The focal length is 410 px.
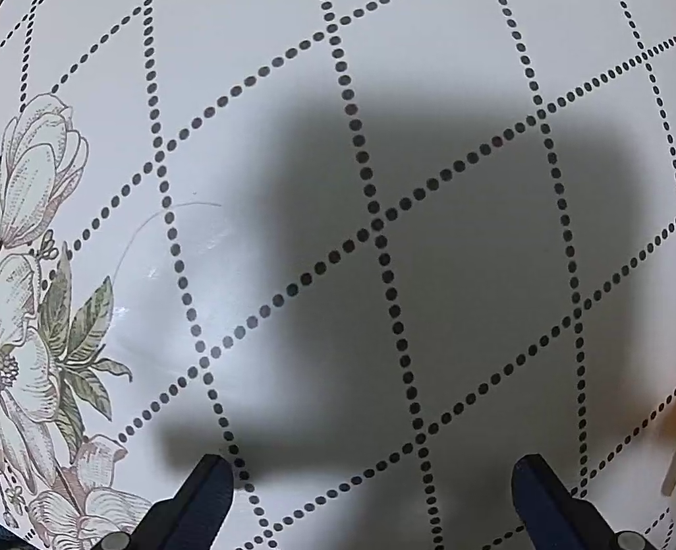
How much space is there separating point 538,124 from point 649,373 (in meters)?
0.185

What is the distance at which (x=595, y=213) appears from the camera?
8.28 inches

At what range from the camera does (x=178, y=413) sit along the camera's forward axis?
218mm

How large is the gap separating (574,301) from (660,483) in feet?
0.633

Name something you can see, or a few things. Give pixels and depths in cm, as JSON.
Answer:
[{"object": "white dotted tablecloth", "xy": [368, 163], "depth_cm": 21.1}]

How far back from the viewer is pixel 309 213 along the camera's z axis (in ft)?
0.697

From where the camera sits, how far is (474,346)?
0.705ft

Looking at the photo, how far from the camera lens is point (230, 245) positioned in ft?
0.701

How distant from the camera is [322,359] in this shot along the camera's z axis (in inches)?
8.49

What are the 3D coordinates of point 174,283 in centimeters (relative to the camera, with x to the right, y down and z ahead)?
(-9.2, 0.2, 21.5)

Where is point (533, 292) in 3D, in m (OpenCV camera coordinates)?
(0.111, 0.007, 0.213)

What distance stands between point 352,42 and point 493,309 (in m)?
0.174

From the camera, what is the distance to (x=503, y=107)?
208 millimetres

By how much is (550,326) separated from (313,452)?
0.160 metres

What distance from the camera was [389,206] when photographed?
212 mm
